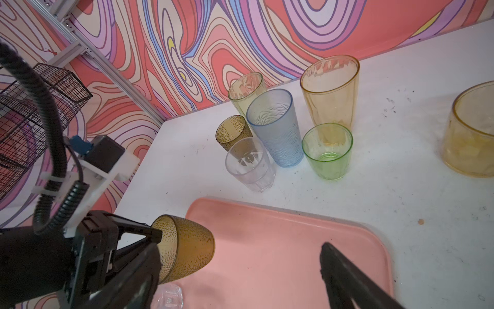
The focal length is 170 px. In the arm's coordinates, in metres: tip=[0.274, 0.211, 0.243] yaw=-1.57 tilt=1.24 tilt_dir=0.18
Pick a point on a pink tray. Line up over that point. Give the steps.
Pink tray: pixel (261, 272)
Going straight down, the gripper lands at: (311, 291)
Gap right in the image ~ -0.072 m
Gap up in the image ~ 0.029 m
Image right, in the arm's axes = (cos(yaw), sin(yaw)) = (cos(-1.57), sin(-1.57)) = (0.001, -1.000)
Image up, in the arm's axes = (-sin(yaw), cos(yaw)) = (1.000, 0.001)
Move = gap right * image right + gap up * image up = -0.072 * (0.001, -1.000) + 0.029 * (1.000, 0.001) = (0.029, 0.072) m
Goal = tip + move = (0.274, 0.211) + (0.029, 0.072) = (0.303, 0.283) m
Distance to move = sqrt(0.029**2 + 0.072**2) = 0.078 m
Lined up already (within 0.02 m)? 0.078 >= 0.02, so no
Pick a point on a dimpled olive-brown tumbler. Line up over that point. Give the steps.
Dimpled olive-brown tumbler: pixel (186, 246)
Going straight down, the gripper lands at: (311, 291)
Gap right in the image ~ -0.112 m
Gap up in the image ~ 0.038 m
Image right, in the arm's axes = (cos(yaw), sin(yaw)) = (cos(-1.57), sin(-1.57)) = (0.001, -1.000)
Image up, in the arm's axes = (-sin(yaw), cos(yaw)) = (1.000, 0.001)
Move = gap right * image right + gap up * image up = -0.112 * (0.001, -1.000) + 0.038 * (1.000, 0.001) = (0.038, 0.112) m
Goal = tip + move = (0.274, 0.211) + (0.038, 0.112) = (0.312, 0.323) m
Distance to move = sqrt(0.038**2 + 0.112**2) = 0.118 m
Lined up already (within 0.02 m)? 0.118 >= 0.02, so no
